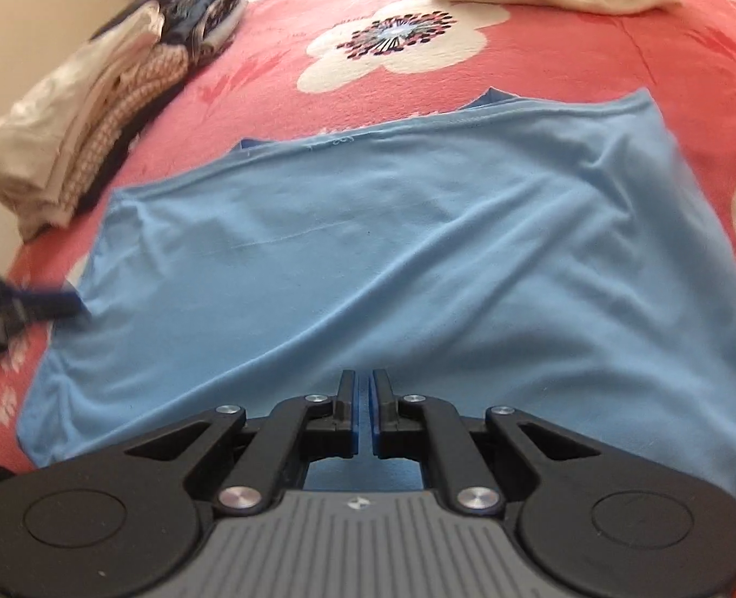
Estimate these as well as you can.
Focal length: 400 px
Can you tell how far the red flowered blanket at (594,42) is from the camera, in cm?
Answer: 27.5
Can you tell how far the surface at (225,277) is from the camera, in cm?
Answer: 22.8
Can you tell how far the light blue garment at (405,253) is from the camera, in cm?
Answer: 18.9
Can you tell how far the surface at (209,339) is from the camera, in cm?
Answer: 21.0
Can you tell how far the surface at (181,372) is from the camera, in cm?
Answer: 20.5
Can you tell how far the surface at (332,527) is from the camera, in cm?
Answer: 5.2
